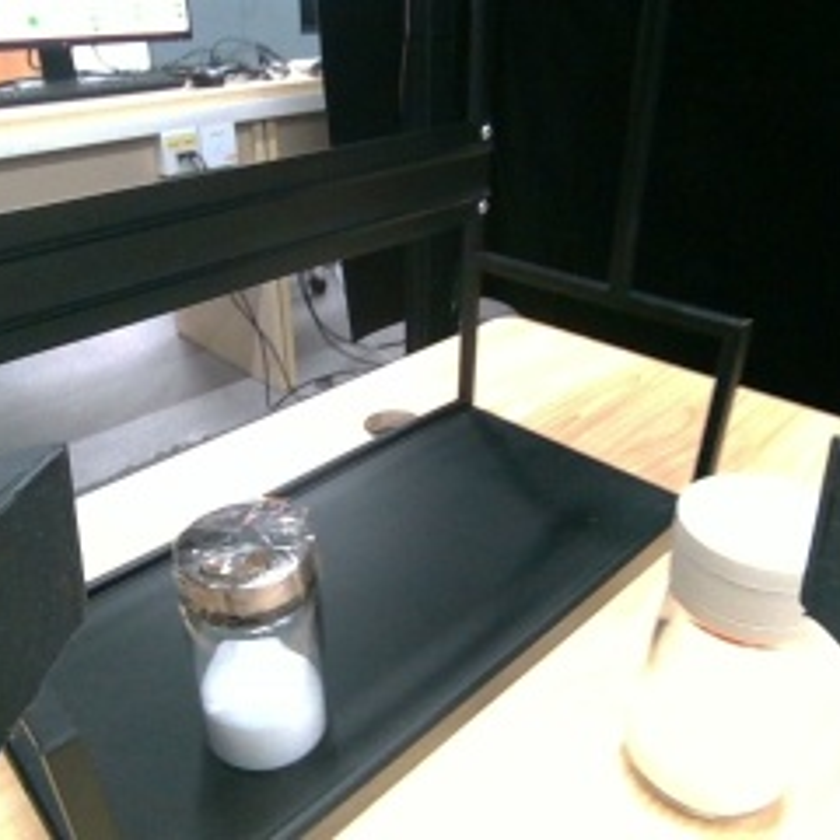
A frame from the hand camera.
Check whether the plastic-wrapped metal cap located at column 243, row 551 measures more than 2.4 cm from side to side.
Yes.
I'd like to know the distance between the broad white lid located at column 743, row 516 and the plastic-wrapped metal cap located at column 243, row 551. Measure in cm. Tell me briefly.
approx 17.7 cm
